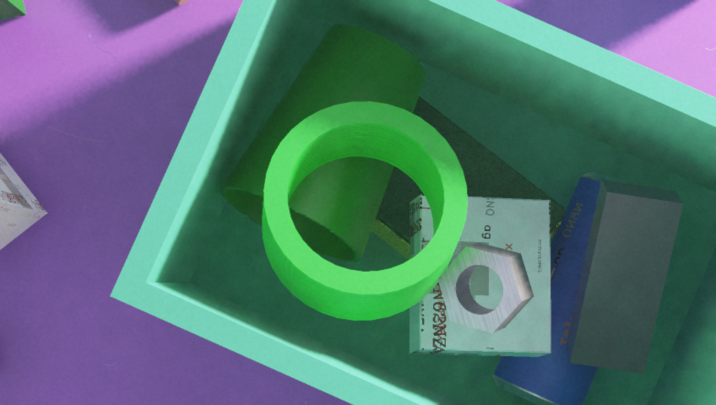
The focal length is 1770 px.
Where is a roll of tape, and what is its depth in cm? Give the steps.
Pixel: (383, 143)
Opposite edges: (328, 314), (394, 106)
Apparent size = sqrt((394 - 328)^2 + (314 - 106)^2) = 218 px
True size ≈ 10.7 cm
Distance from the camera = focal length * true size / apparent size = 1770 * 10.7 / 218 = 86.9 cm
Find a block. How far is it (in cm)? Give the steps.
Pixel: (623, 276)
Opposite edges: (604, 367), (643, 186)
Apparent size = sqrt((643 - 604)^2 + (367 - 186)^2) = 185 px
True size ≈ 10.2 cm
Distance from the camera = focal length * true size / apparent size = 1770 * 10.2 / 185 = 97.6 cm
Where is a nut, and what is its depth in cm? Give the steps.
Pixel: (463, 298)
Opposite edges: (472, 245), (498, 330)
Apparent size = sqrt((498 - 472)^2 + (330 - 245)^2) = 89 px
True size ≈ 4.3 cm
Distance from the camera = focal length * true size / apparent size = 1770 * 4.3 / 89 = 85.5 cm
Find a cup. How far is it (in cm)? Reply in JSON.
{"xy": [337, 181], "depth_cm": 91.0}
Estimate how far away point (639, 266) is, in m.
0.952
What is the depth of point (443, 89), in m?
1.050
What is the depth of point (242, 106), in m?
0.909
